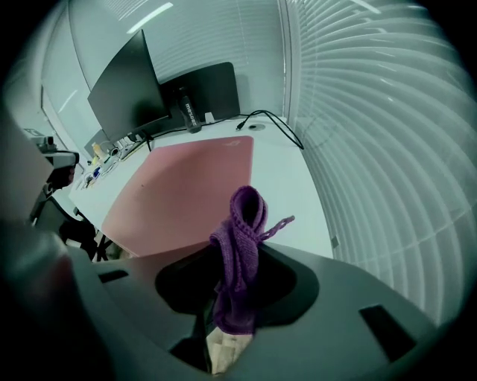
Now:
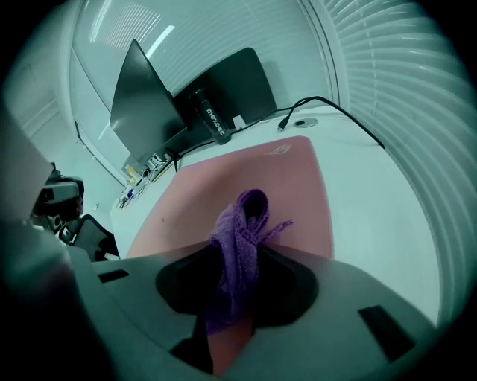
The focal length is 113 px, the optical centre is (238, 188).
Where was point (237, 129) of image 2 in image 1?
[207, 122]
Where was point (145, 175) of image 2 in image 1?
[114, 153]
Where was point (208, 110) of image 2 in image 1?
[186, 104]
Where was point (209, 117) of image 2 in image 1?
[187, 110]
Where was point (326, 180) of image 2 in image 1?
[253, 162]
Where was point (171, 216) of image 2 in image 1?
[149, 183]
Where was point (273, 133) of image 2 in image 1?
[232, 131]
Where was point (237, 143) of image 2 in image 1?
[205, 134]
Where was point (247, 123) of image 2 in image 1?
[216, 119]
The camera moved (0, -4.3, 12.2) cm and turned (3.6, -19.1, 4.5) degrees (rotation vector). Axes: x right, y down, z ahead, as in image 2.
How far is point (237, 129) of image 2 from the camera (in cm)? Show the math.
Same point in image 1: (207, 122)
Lens distortion: too large to triangulate
Depth by eye ~ 42.5 cm
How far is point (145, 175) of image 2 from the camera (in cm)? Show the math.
Same point in image 1: (114, 153)
Lens distortion: too large to triangulate
Depth by eye ~ 66.1 cm
